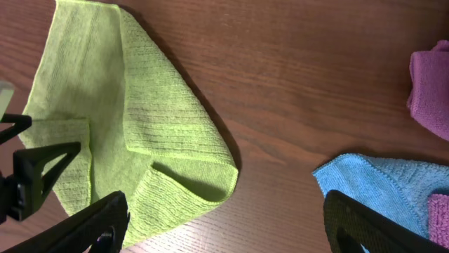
Q1. Would moving the gripper 46 mm in its pointing direction leave it still before the blue cloth at column 391, row 185? True or false?
A1. True.

Q2. left or right of the gripper, the blue cloth at column 391, row 185?
A2. right

Q3. What's the forward offset of the green cloth at column 113, row 101 from the fingertips along the tool axis (millimetres)? Leave out the unit.
A3. 201

